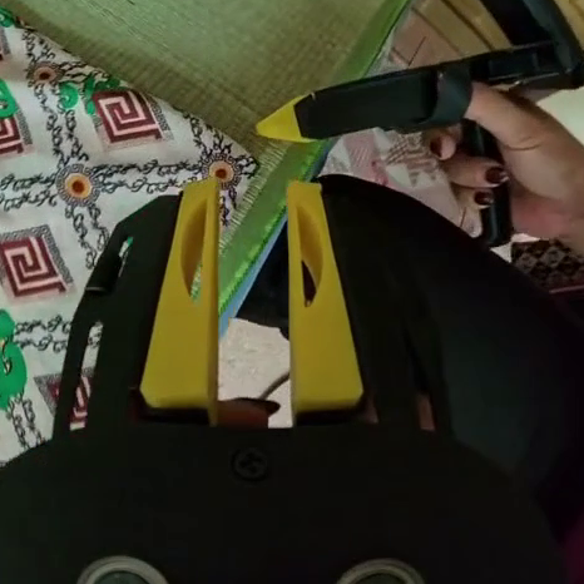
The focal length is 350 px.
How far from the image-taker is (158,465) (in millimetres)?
54

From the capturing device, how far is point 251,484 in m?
0.055

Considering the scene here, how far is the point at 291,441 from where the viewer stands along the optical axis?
59 millimetres

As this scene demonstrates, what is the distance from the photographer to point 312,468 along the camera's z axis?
0.186ft

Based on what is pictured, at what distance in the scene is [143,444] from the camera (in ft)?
0.183
